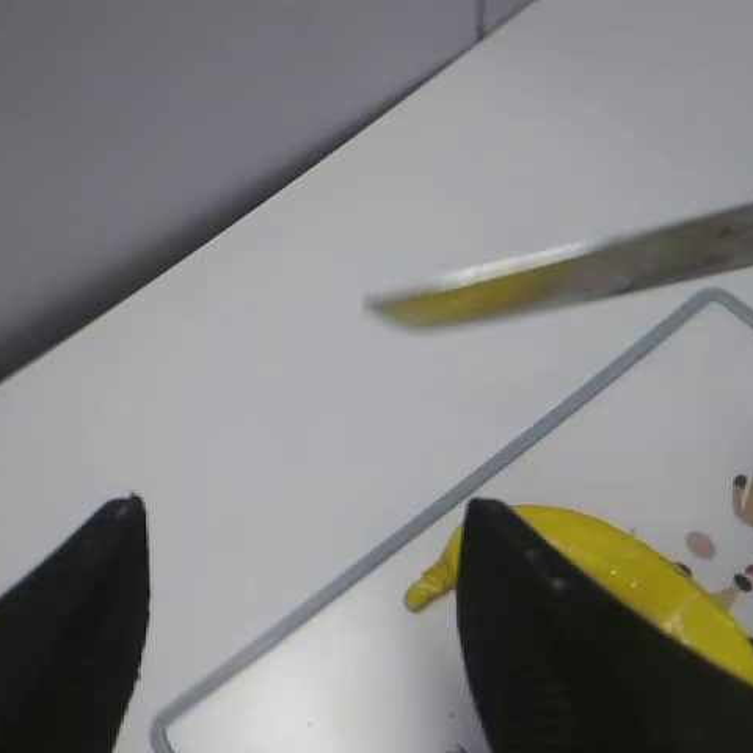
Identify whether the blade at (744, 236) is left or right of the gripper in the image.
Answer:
Right
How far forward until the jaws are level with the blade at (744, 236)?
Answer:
29.7 cm
